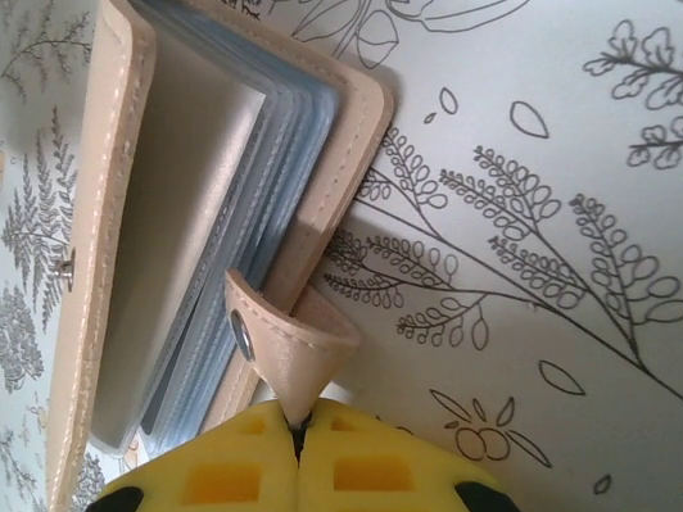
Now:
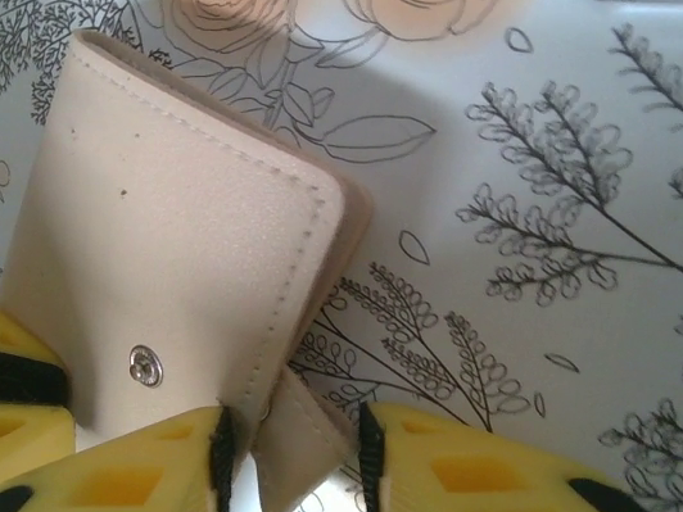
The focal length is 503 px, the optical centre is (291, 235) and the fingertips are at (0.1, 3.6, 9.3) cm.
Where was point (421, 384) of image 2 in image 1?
[539, 291]
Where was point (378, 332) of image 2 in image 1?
[484, 231]
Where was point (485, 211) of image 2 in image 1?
[625, 56]
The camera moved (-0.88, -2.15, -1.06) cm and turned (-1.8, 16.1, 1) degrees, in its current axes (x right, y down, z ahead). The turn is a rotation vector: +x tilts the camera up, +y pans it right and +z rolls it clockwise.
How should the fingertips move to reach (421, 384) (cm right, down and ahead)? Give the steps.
Match in image 1: (539, 291)
Lens distortion: small
With the camera's turn undone = (539, 291) rotated by (1.8, -16.1, -1) degrees = (381, 268)
Disparity in y = 268 - 384 = -116 px
Pixels from centre = 268 - 235 = 33 px
Depth = (focal length * move down - pixels from centre * move ahead) / disparity = (503 * (-2.15) - 33 * (-1.06)) / (-116) = (-1081.45 - (-34.98)) / (-116) = -1046.47 / (-116) = 9.0 cm
Right of the camera = (x - centre x) * depth / focal length = (421 - 291) * 9.0 / 503 = 2.3 cm
Down from the camera = (y - centre y) * depth / focal length = (384 - 235) * 9.0 / 503 = 2.7 cm
From the fingertips = (right, down, depth) - fingertips = (2.3, 2.7, 9.0) - (0.1, 3.6, 9.3) = (2.2, -0.9, -0.3) cm
Between the fingers? maybe
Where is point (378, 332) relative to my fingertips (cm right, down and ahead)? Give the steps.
Match in image 1: (484, 231)
Lens distortion: small
With the camera's turn undone = (484, 231) rotated by (1.8, -16.1, -1) degrees = (334, 214)
Disparity in y = 214 - 332 = -118 px
Pixels from centre = 214 - 235 = -21 px
Depth = (focal length * move down - pixels from centre * move ahead) / disparity = (503 * (-2.15) - (-21) * (-1.06)) / (-118) = (-1081.45 - 22.26) / (-118) = -1103.71 / (-118) = 9.4 cm
Right of the camera = (x - centre x) * depth / focal length = (378 - 291) * 9.4 / 503 = 1.6 cm
Down from the camera = (y - centre y) * depth / focal length = (332 - 235) * 9.4 / 503 = 1.8 cm
From the fingertips = (right, down, depth) - fingertips = (1.6, 1.8, 9.4) - (0.1, 3.6, 9.3) = (1.5, -1.8, 0.1) cm
Between the fingers? maybe
